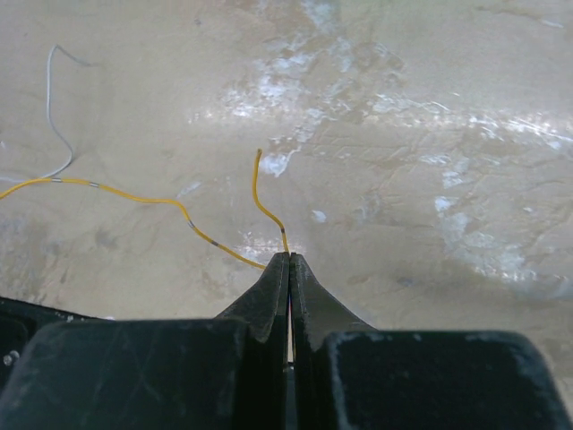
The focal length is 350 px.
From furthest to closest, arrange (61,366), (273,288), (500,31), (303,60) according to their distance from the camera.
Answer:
(303,60)
(500,31)
(273,288)
(61,366)

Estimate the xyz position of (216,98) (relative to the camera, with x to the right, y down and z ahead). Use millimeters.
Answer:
(-55, -86, 250)

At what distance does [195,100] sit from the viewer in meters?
0.254

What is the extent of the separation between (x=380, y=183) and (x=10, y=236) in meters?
0.334

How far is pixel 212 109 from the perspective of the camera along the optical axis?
251 mm

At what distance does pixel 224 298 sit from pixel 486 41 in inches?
9.35

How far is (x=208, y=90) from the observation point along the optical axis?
251mm

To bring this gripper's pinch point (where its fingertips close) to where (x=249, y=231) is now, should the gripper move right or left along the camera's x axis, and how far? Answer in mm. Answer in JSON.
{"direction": "left", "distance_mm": 30}

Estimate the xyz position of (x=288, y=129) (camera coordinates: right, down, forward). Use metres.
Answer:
(-0.003, -0.061, 0.237)

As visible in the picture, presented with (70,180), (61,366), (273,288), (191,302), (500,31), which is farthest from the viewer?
(70,180)

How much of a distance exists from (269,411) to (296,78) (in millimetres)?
211

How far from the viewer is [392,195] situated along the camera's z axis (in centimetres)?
22.2

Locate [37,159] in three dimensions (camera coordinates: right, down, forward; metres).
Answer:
(-0.223, -0.053, 0.303)

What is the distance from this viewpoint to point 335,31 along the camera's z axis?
22.2 cm

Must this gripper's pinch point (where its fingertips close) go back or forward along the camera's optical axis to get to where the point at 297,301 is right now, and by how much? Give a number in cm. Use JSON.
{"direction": "back", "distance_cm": 5.7}

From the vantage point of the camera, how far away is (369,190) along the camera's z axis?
226 mm

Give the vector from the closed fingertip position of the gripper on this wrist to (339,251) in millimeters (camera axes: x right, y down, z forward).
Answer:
(32, 3, 86)

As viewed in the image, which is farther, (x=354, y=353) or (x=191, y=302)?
(x=191, y=302)

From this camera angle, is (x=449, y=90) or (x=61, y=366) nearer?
(x=61, y=366)

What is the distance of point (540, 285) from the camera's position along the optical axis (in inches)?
8.01

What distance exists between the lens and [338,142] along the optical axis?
229 mm

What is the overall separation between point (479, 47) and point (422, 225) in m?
0.107

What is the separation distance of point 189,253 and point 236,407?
244mm

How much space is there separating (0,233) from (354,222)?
0.327 meters

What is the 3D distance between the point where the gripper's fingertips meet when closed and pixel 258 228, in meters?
0.105

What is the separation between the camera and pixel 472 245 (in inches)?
8.34

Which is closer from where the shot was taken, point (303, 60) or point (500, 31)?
point (500, 31)
